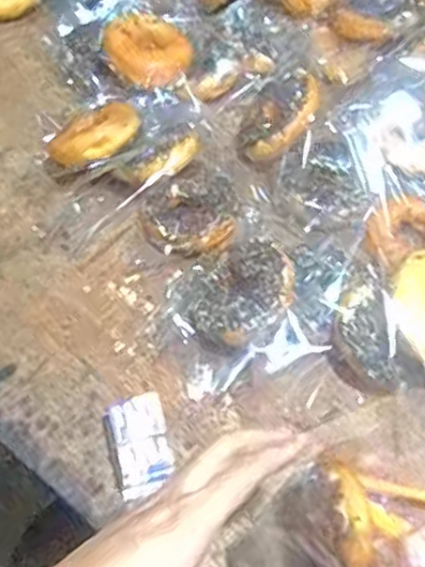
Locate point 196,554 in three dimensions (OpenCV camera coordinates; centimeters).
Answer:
(-0.9, 14.4, 40.8)

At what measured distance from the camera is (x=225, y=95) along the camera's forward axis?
2.359 feet

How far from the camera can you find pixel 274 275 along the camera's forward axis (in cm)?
58.1

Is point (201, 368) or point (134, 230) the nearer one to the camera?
point (201, 368)

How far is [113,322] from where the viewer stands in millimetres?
617

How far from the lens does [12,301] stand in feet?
2.046

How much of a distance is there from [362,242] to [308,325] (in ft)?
0.307

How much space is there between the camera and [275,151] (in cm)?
64.8

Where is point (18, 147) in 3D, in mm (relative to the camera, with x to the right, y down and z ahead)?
(-189, -132, 695)

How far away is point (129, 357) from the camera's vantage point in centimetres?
60.1

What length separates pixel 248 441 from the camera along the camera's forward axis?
0.461 meters

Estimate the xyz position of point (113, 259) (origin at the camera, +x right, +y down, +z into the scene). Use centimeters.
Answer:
(-8.7, -2.2, 64.3)

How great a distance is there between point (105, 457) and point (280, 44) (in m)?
0.448

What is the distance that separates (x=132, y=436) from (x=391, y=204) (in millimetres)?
303

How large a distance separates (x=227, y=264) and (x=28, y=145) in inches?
9.45

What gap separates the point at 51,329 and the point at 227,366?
15.1 centimetres

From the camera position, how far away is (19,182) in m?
0.673

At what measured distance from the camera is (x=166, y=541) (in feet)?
1.328

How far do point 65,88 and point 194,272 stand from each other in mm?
251

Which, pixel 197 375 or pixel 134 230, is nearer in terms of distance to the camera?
pixel 197 375
